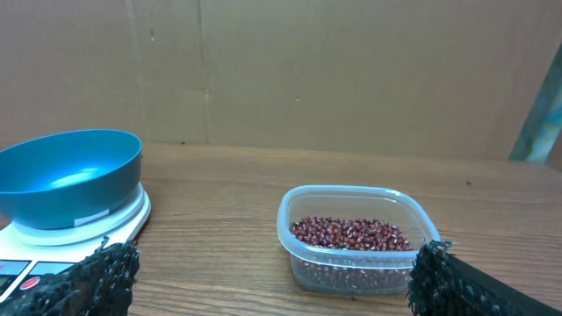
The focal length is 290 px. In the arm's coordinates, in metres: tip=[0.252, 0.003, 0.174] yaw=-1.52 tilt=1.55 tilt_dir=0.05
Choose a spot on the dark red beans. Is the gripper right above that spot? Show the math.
Dark red beans: at (350, 234)
Where the gripper would land: below the picture
Error right in the picture ≈ 0.085 m
Error up in the picture ≈ 0.180 m
Picture right, in the arm's axes = (cos(yaw), sin(yaw)) = (cos(-1.52), sin(-1.52)) = (0.051, -0.999)
Picture up, in the arm's axes = (-sin(yaw), cos(yaw)) = (0.999, 0.051)
Move = error right × picture right + error up × picture up = 0.085 × (0.051, -0.999) + 0.180 × (0.999, 0.051) = (0.184, -0.076) m
New position = tip + move = (0.252, 0.003) + (0.184, -0.076) = (0.436, -0.073) m
Distance to move = √(0.184² + (-0.076)²) = 0.199 m
Lined up (within 0.02 m)? 0.199 ≥ 0.02, so no
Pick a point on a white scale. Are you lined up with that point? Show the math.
White scale: at (26, 244)
Where the gripper would land: below the picture
Error right in the picture ≈ -0.275 m
Error up in the picture ≈ 0.168 m
Picture right, in the arm's axes = (cos(yaw), sin(yaw)) = (cos(-1.52), sin(-1.52)) = (0.051, -0.999)
Picture up, in the arm's axes = (-sin(yaw), cos(yaw)) = (0.999, 0.051)
Move = error right × picture right + error up × picture up = -0.275 × (0.051, -0.999) + 0.168 × (0.999, 0.051) = (0.154, 0.283) m
New position = tip + move = (0.252, 0.003) + (0.154, 0.283) = (0.406, 0.286) m
Distance to move = √(0.154² + 0.283²) = 0.322 m
Lined up (within 0.02 m)? 0.322 ≥ 0.02, so no
